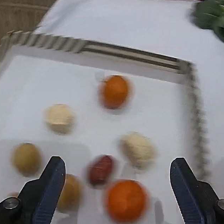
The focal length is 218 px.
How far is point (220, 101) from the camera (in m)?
0.257
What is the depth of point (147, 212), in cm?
16.5
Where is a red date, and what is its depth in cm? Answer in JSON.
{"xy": [100, 169], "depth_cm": 16.7}
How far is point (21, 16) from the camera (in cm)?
78.4
